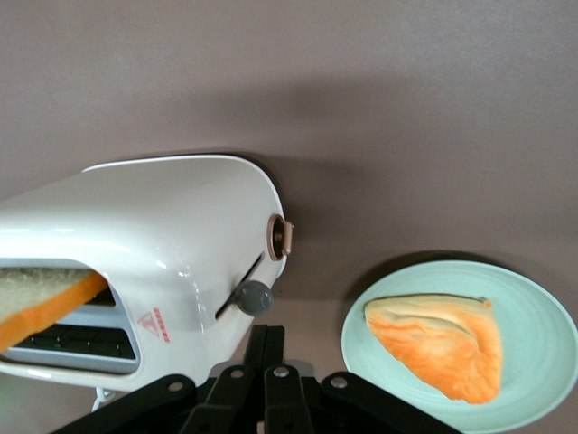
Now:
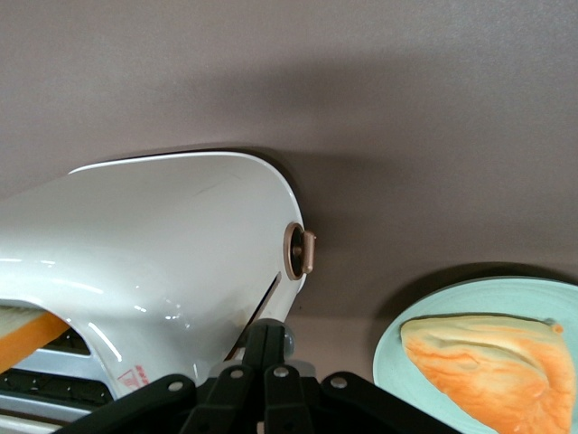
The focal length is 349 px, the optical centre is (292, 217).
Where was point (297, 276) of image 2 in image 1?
[278, 257]
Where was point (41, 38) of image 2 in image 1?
[65, 56]
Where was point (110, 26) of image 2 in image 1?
[126, 49]
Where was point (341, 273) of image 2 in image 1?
[316, 260]
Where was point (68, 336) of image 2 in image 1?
[97, 294]
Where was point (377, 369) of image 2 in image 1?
[346, 344]
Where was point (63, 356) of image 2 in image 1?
[93, 309]
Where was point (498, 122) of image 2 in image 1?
[437, 137]
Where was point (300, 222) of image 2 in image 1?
[281, 214]
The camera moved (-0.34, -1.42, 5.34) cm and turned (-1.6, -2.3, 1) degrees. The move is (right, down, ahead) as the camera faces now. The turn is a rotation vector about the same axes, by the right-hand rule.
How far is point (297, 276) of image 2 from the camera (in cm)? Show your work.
Match in image 1: (278, 257)
Lens distortion: small
With the camera's turn undone = (278, 257) rotated by (1.6, 2.3, -1) degrees = (293, 247)
Disparity in y = 247 - 276 = -29 px
Pixels from centre = 247 - 217 = 30 px
Depth = (focal length · move down - pixels from centre · move ahead) / disparity = (349 · (-1.42) - 30 · 5.34) / (-29) = (-495.58 - 160.2) / (-29) = -655.78 / (-29) = 22.6 cm
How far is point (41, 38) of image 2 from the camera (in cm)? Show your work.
Match in image 1: (65, 56)
Lens distortion: small
With the camera's turn undone = (65, 56) rotated by (1.6, 2.3, -1) degrees = (79, 52)
Disparity in x = 79 - 41 = 38 px
Pixels from centre = 79 - 292 = -213 px
Depth = (focal length · move right - pixels from centre · move ahead) / disparity = (349 · (-0.34) - (-213) · 5.34) / 38 = (-118.66 - (-1137.42)) / 38 = 1018.76 / 38 = 26.8 cm
